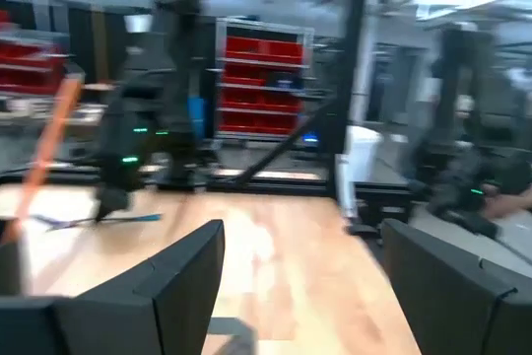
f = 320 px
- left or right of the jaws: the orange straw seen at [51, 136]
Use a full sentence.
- Aligning the TCP with the orange straw requires a shift to the left.
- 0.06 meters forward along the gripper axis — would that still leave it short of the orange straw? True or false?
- True.
